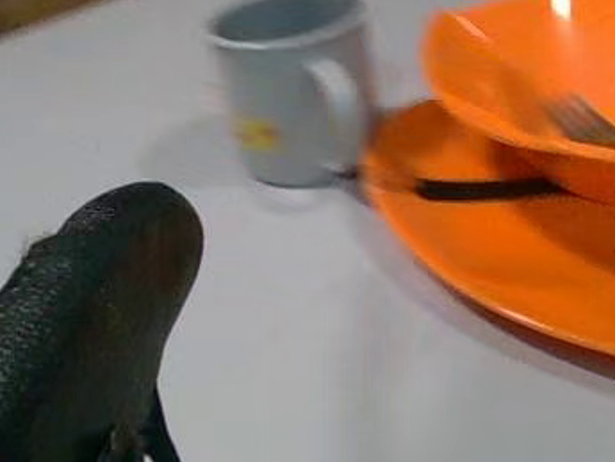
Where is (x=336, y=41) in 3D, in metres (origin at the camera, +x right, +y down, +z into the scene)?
(0.013, -0.084, 0.317)

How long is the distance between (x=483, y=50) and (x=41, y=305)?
31.6cm

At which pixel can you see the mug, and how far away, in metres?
[293, 84], 0.323 metres

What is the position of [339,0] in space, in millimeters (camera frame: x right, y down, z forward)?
(16, -115, 354)

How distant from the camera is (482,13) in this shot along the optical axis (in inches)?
13.98

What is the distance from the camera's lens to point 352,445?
23.8 centimetres

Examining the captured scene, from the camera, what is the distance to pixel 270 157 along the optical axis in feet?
1.168

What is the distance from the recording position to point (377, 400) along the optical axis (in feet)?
0.820

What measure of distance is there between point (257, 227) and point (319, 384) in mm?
104

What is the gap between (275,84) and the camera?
0.325 m

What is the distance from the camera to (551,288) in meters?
0.266

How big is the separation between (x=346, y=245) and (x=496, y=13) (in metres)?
0.147

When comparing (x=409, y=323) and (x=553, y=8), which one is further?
(x=553, y=8)

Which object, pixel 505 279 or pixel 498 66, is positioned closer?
pixel 505 279

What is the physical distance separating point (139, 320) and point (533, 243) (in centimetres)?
23.4

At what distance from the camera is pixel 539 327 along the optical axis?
0.242 metres

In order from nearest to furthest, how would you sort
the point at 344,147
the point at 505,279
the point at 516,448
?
1. the point at 516,448
2. the point at 505,279
3. the point at 344,147

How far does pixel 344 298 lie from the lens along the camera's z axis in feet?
0.961
